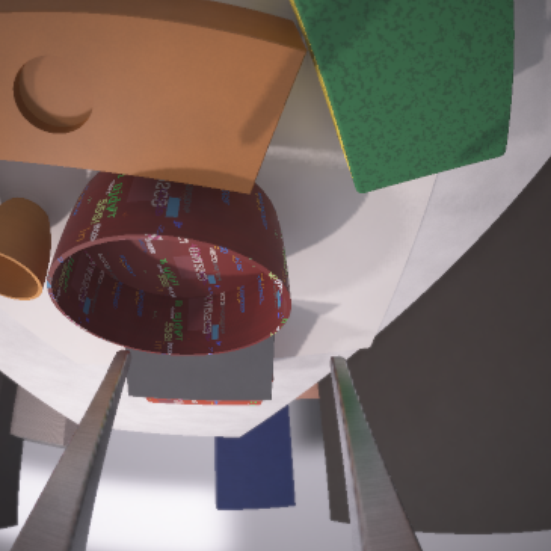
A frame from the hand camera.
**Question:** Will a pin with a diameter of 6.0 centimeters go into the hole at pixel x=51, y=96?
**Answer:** no

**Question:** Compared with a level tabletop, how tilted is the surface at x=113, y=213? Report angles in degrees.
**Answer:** 89 degrees

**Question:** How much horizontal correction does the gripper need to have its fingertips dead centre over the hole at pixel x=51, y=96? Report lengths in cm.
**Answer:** 8.9 centimeters

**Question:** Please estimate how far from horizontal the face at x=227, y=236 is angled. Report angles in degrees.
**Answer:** 90 degrees

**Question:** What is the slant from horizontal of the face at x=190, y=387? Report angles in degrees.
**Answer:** 51 degrees

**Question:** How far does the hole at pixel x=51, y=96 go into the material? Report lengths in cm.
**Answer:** 0.4 centimeters

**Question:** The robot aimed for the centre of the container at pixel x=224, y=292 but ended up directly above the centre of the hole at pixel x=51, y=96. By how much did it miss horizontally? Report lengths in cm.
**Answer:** 11.3 centimeters

